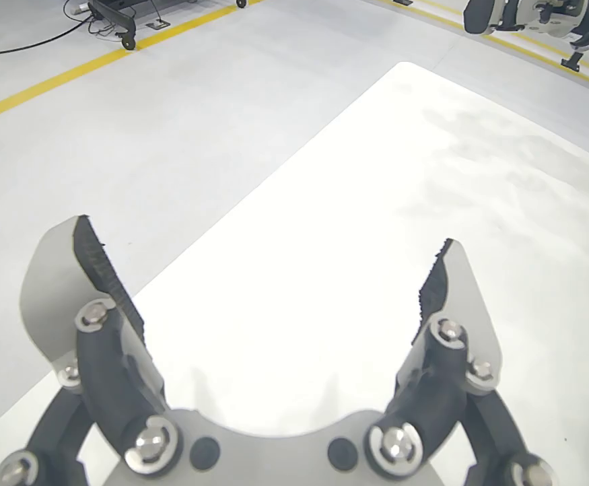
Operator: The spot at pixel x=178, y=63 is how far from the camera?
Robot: The depth is 67.2 in.
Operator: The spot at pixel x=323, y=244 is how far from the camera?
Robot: The depth is 15.5 in.
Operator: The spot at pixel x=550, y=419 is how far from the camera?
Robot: The depth is 12.7 in.
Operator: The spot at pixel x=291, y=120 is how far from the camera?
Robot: The depth is 60.7 in.
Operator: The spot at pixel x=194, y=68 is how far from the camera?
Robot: The depth is 66.9 in.
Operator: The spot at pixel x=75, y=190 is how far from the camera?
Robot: The depth is 44.9 in.
